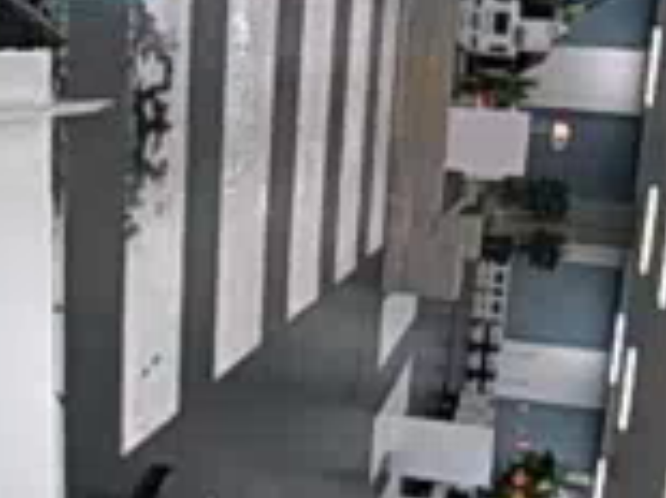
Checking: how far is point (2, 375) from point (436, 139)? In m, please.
6.93

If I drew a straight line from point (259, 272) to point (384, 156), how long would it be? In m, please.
2.69

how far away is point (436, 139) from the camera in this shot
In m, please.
7.40

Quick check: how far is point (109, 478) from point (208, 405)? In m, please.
0.75

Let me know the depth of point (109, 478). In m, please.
2.59

